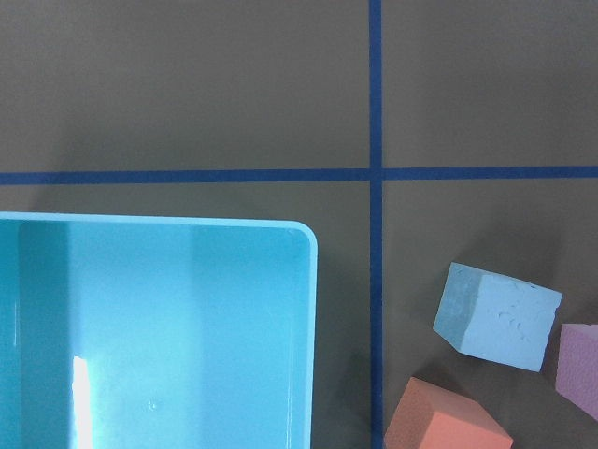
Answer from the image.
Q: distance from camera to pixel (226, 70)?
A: 34.3 cm
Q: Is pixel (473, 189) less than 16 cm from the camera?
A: no
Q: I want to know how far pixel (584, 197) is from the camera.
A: 36.1 cm
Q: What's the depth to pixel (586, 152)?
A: 35.9 cm
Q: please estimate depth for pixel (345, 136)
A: 35.1 cm
